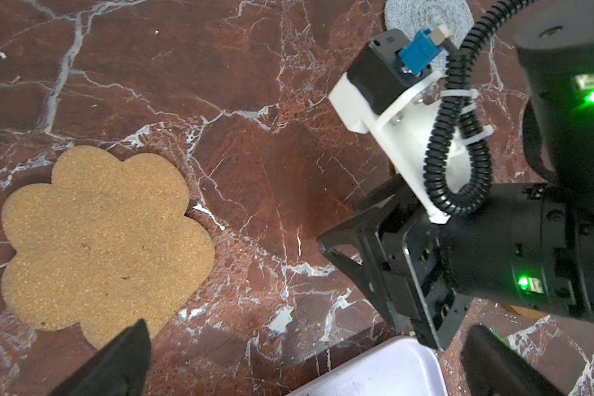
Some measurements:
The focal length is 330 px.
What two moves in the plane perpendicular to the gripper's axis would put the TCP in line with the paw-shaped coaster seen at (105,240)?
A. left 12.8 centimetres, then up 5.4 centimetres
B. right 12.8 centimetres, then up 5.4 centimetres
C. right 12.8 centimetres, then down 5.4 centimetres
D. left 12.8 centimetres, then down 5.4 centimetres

D. left 12.8 centimetres, then down 5.4 centimetres

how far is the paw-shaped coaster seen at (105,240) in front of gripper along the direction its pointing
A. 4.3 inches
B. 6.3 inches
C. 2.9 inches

A. 4.3 inches

